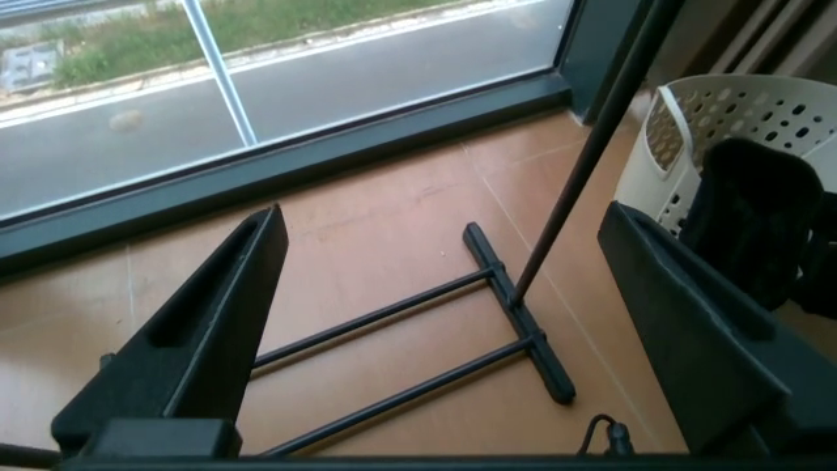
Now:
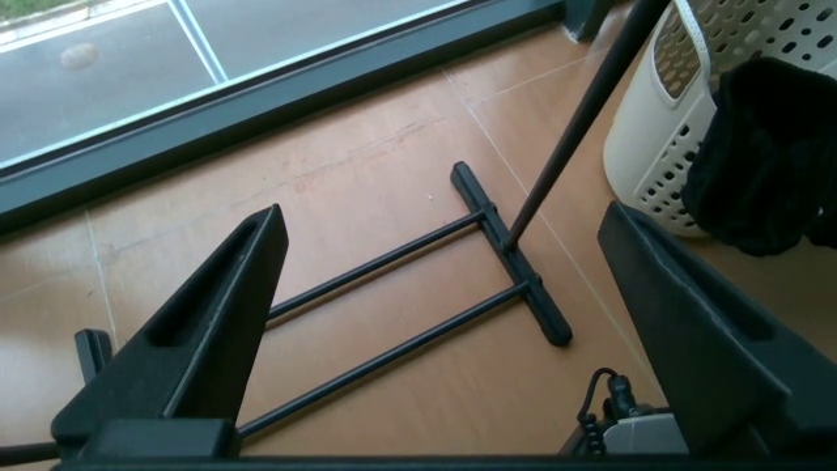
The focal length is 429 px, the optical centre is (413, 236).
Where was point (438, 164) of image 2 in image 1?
[452, 223]
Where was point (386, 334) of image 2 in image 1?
[395, 380]
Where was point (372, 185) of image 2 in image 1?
[390, 239]
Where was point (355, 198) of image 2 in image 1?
[373, 250]
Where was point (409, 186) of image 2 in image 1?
[425, 242]
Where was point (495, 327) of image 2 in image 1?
[499, 380]
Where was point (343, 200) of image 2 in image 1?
[362, 251]
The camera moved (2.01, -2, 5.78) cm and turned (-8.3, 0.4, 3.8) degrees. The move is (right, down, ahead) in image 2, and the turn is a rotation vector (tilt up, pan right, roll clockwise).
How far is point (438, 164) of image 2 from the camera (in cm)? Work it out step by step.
Match in image 1: (452, 223)
Lens distortion: small
Without the rotation = (452, 223) rotated by (8.3, -0.4, -3.8) degrees = (447, 158)
Parallax in x = 447 - 438 = 9 px, too small to triangulate
Depth by eye ≈ 81.2 cm
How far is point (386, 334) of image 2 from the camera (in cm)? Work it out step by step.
Match in image 1: (395, 380)
Lens distortion: small
Without the rotation = (395, 380) rotated by (8.3, -0.4, -3.8) degrees = (400, 315)
Parallax in y = 315 - 334 = -19 px
Pixels from centre = 315 - 236 = 79 px
Depth = (focal length * move down - pixels from centre * move ahead) / parallax = (429 * (-2) - 79 * 5.78) / (-19) = (-858 - 456.62) / (-19) = -1314.62 / (-19) = 69.2 cm
